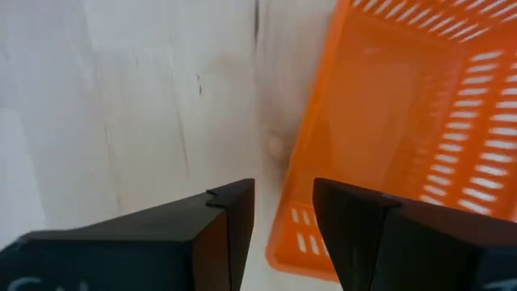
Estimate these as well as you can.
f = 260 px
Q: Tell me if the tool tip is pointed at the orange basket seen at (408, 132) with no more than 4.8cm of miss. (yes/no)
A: no
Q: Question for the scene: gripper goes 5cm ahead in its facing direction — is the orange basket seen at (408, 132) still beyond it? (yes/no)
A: yes
